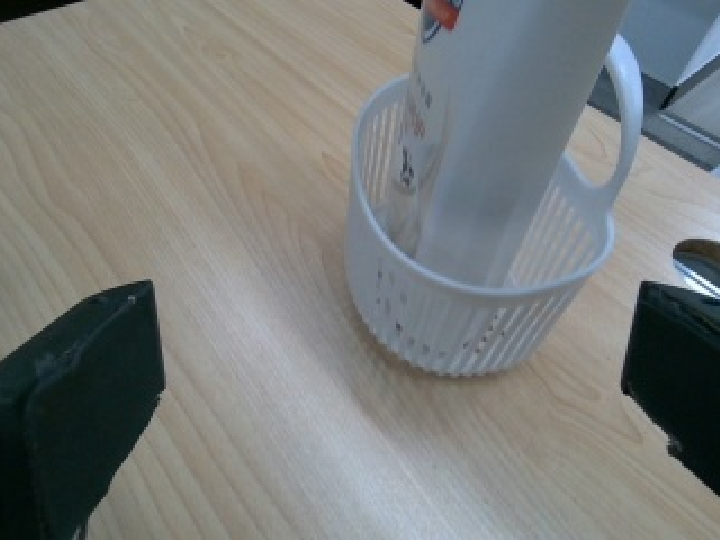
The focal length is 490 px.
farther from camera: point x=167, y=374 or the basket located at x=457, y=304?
point x=167, y=374
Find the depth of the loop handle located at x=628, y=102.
0.172 metres
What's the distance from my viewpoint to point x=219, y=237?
0.296 metres
